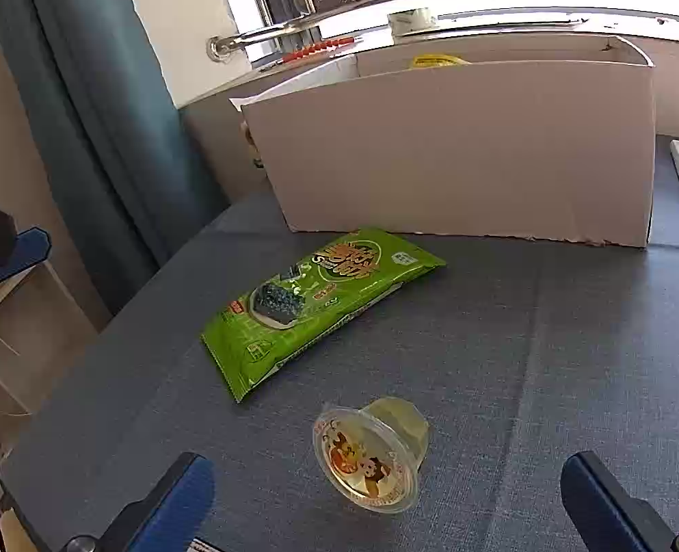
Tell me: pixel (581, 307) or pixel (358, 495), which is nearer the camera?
It looks like pixel (358, 495) is nearer.
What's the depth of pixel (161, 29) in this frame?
Its depth is about 70.0 cm.
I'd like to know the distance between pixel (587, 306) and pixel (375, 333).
Around 12.0 cm, point to point.
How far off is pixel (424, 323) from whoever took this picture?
It's 22.8 cm away.
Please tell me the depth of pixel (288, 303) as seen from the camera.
Roughly 25.9 cm from the viewpoint.
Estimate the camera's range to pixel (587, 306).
Somewhere near 20.0 cm.
